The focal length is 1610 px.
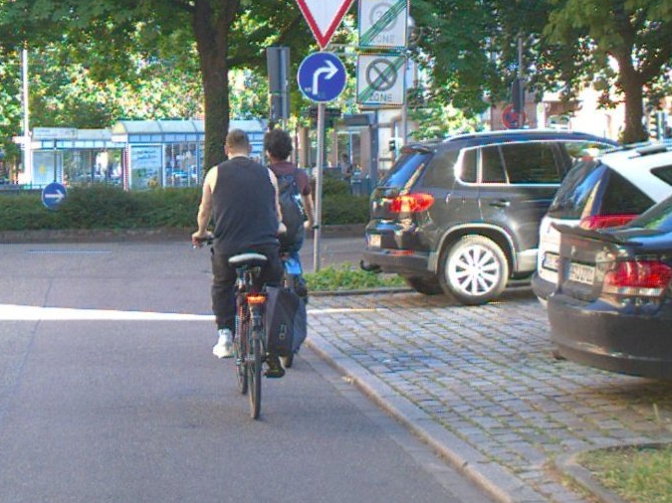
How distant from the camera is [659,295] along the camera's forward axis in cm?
949

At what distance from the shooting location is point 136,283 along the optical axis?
20972 millimetres

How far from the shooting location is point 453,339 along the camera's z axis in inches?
537

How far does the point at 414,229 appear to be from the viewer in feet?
54.1

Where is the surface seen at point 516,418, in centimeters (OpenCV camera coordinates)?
(104, 92, 971)

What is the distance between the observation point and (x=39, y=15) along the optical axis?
3388cm

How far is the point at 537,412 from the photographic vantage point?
983cm

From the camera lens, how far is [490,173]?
16.6 meters

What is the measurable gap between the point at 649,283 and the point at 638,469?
206 centimetres

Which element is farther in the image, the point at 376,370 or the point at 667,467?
the point at 376,370

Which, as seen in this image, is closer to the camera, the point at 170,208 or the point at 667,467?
the point at 667,467

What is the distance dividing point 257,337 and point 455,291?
6.59 metres

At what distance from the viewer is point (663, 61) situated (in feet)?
147

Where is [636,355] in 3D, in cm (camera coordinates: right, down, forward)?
(170, 56, 953)

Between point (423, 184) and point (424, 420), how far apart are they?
6.98m

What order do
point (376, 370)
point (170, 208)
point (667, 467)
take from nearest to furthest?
point (667, 467) < point (376, 370) < point (170, 208)

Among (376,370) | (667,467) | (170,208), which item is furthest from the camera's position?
(170,208)

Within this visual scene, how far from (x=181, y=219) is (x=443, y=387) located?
25.1 metres

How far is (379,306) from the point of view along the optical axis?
16571mm

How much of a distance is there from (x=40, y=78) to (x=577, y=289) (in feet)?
210

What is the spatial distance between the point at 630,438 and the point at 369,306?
25.2ft

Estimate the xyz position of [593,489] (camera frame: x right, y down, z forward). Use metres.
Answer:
(1.15, 1.02, 7.53)
